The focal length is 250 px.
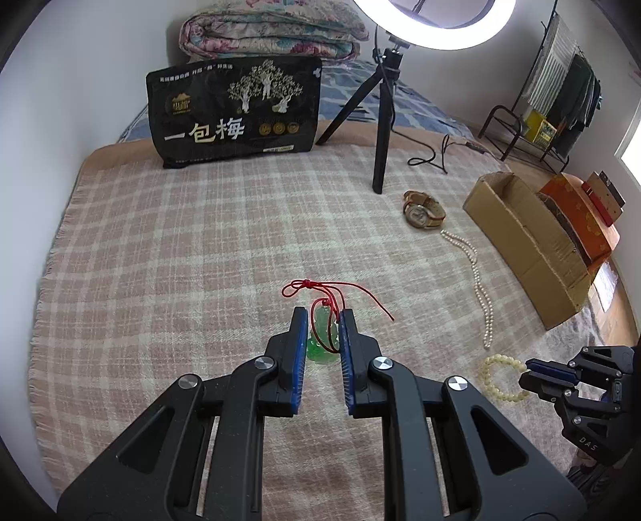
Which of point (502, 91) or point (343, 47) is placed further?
point (502, 91)

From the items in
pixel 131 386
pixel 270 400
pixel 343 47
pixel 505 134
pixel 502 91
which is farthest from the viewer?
pixel 505 134

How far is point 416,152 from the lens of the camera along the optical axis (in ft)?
1.40

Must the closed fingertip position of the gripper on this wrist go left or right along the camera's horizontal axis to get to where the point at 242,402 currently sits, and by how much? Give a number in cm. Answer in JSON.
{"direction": "left", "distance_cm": 2.3}

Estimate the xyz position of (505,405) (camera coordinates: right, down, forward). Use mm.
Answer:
(203, 168, 174)

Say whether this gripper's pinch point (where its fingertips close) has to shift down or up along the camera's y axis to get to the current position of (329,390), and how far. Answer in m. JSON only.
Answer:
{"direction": "down", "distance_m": 0.076}

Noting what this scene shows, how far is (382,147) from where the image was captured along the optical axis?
311 millimetres

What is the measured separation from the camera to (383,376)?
0.07 meters

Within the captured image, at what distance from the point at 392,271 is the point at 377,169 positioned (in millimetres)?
156

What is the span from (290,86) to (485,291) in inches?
14.53

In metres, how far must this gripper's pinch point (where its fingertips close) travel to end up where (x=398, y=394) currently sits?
0.07

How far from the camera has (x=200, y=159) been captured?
0.30 metres

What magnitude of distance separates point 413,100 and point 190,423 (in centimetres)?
101.1

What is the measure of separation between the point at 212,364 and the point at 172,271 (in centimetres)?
9.9

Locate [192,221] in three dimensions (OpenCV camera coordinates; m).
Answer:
(-0.144, -0.036, 0.247)

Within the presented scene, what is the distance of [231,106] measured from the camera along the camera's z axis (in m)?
0.27

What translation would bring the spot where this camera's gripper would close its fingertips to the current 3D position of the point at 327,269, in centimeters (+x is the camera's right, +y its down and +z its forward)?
(0.7, -1.9, 11.3)

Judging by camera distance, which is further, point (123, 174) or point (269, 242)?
point (123, 174)

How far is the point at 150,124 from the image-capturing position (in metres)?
0.23

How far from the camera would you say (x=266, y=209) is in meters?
0.28

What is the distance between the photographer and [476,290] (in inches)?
10.11

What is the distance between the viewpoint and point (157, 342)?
166 mm

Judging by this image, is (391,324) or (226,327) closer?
(226,327)

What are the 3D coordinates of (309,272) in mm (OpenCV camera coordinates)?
(-12, 19, 237)

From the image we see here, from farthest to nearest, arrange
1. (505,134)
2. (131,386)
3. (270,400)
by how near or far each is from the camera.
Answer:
(505,134)
(131,386)
(270,400)

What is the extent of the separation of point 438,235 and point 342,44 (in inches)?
37.42

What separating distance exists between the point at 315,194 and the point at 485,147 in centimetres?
61.8
